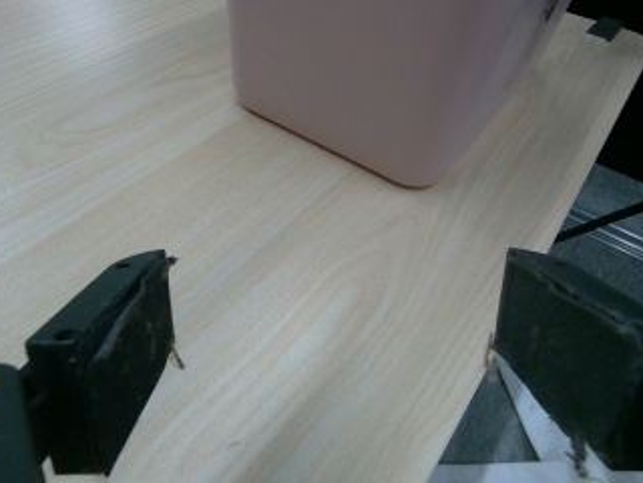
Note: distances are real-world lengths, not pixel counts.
> Tell me how far it is between point (35, 381) and point (197, 411).
As the crow flies, point (35, 381) to point (197, 411) is 98 mm.
> What's the range from the camera to point (372, 290)?
Point (372, 290) lies at roughly 194 mm from the camera.
> Any idea how far point (372, 290) is from point (561, 73)?
Straight-line distance, point (372, 290) to point (561, 73): 273 mm.
> What distance separates point (125, 147) from the camera?
In camera coordinates, point (125, 147) has a depth of 240 mm.
> Does the camera see point (123, 230) at a greater distance than point (197, 411)? Return a boolean.
True
